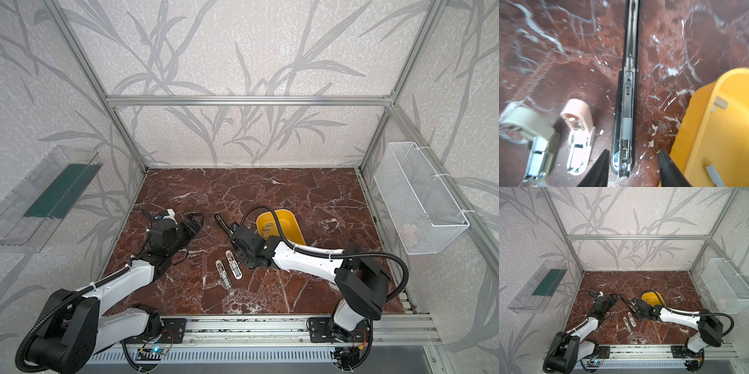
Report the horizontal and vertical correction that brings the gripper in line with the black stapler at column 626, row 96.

left: 0.8cm, up: 1.6cm

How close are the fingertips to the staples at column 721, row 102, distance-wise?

18.8cm

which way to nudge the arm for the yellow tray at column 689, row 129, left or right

right

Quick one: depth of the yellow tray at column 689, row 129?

14.2cm

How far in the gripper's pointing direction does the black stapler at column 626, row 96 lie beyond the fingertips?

7.1cm

